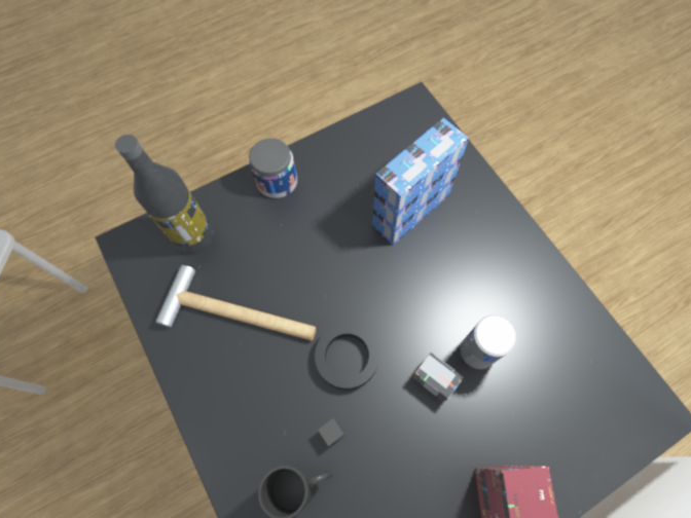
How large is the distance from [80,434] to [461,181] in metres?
1.549

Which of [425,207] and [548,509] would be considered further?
[425,207]

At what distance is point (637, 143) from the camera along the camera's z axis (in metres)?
2.123

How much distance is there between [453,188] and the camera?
0.993 metres

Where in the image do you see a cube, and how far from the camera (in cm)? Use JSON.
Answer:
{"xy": [331, 432], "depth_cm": 79.3}

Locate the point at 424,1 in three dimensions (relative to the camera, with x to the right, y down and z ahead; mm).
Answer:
(402, -1303, 2472)

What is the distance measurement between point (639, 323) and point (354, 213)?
142.2cm

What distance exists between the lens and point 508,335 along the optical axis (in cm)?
75.2

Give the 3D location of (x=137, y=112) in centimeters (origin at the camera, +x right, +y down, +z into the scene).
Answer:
(-92.4, -65.3, 224.0)

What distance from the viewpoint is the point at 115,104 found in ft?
7.415

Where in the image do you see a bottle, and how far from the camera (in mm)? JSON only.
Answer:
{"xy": [166, 198], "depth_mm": 774}

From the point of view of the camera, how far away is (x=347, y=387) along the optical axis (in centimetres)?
82.5

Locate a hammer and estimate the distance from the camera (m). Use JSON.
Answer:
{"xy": [223, 308], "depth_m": 0.882}

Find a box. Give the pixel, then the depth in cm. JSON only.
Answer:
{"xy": [437, 377], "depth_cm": 80.5}

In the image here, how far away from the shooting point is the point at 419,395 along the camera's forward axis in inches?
33.08

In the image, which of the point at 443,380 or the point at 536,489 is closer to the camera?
the point at 536,489

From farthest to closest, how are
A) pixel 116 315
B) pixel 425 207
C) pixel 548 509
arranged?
1. pixel 116 315
2. pixel 425 207
3. pixel 548 509

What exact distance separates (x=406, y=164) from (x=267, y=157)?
27.5 cm

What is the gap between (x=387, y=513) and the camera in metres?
0.773

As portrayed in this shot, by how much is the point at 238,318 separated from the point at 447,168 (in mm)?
453

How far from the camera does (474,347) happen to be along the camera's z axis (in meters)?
0.773
